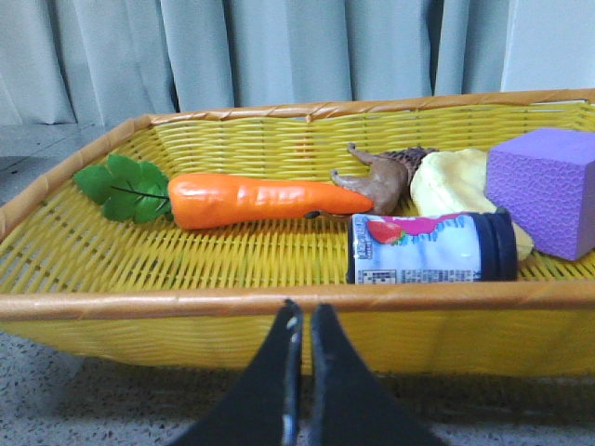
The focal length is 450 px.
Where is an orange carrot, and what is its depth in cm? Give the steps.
Pixel: (261, 199)
Endpoints: (170, 201), (372, 201)
Apparent span = 372 − 170 = 202 px
Physical span ≈ 14.0 cm
Depth = focal length × physical span ÷ apparent span = 450 × 14.0 ÷ 202 = 31.2 cm
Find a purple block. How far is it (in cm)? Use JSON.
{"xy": [544, 190], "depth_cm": 27.4}
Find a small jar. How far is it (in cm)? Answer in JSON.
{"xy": [432, 245], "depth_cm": 22.9}
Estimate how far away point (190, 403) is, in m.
0.204
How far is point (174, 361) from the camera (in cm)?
20.3
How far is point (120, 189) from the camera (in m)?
0.309
